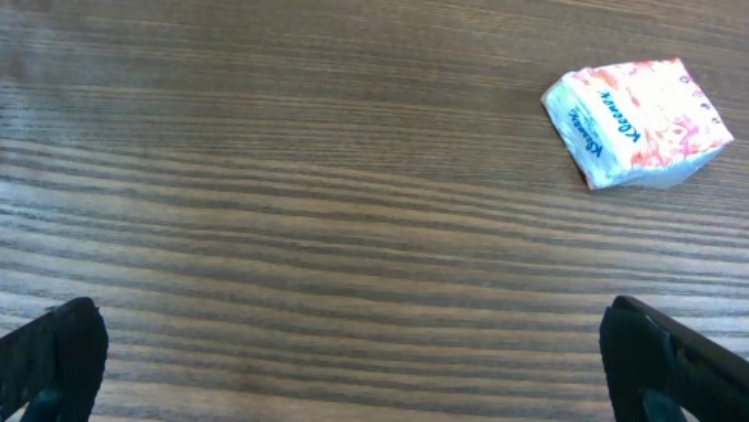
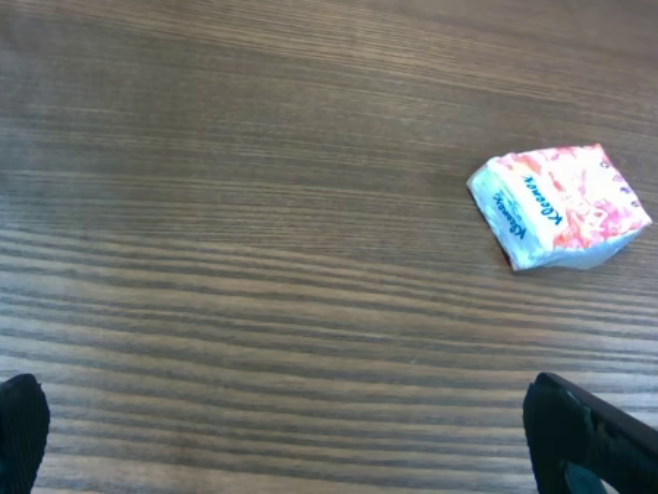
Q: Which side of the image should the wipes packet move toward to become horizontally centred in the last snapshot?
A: Left.
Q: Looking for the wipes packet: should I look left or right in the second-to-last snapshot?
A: Right.
